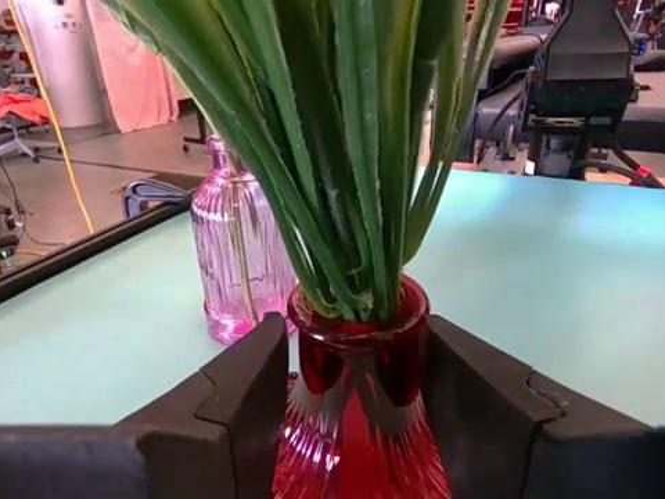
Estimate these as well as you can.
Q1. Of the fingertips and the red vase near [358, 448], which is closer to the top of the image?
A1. the fingertips

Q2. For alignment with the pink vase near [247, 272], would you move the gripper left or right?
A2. left

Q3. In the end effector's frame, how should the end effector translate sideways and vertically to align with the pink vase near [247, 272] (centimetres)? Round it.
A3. left by 5 centimetres, then down by 4 centimetres

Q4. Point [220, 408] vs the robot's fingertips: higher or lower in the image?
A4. lower

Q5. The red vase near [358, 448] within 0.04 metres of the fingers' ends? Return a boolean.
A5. true

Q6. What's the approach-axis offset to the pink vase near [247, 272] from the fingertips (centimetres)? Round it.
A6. 15 centimetres

